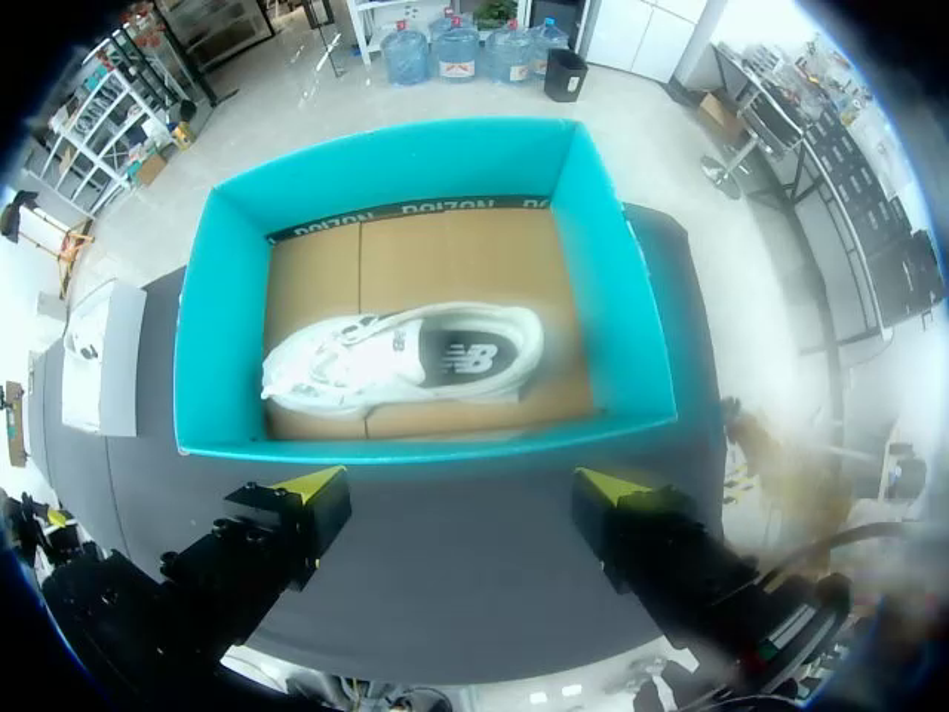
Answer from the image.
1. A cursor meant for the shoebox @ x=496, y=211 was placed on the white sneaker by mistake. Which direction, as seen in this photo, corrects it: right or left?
right
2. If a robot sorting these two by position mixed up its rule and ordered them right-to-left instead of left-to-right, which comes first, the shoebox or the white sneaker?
the shoebox
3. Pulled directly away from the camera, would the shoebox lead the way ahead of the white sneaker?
yes
